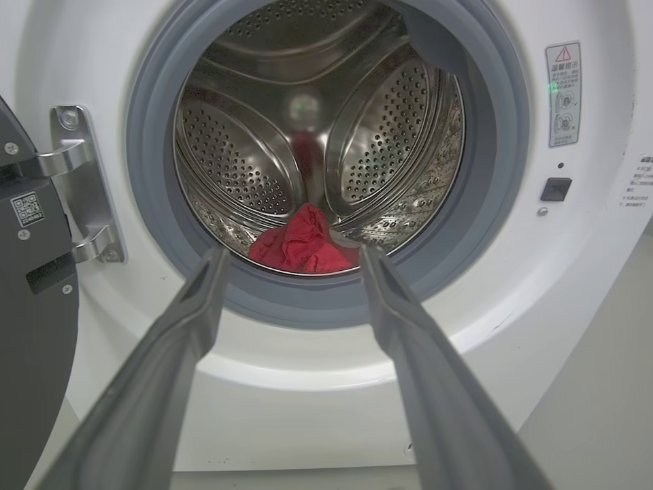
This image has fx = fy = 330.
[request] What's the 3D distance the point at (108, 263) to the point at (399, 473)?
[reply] About 21.0 in, straight-line.
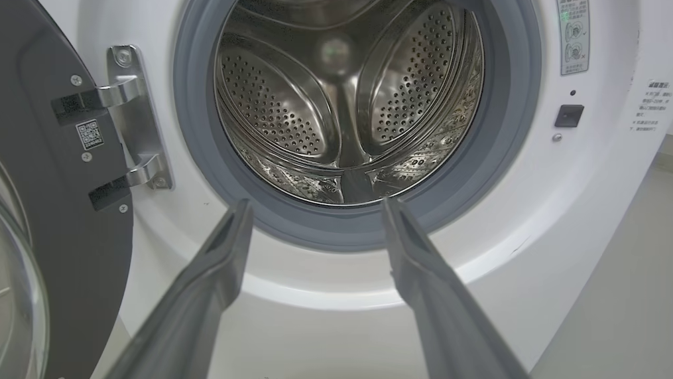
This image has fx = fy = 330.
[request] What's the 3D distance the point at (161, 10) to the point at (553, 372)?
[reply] About 31.3 in, straight-line.
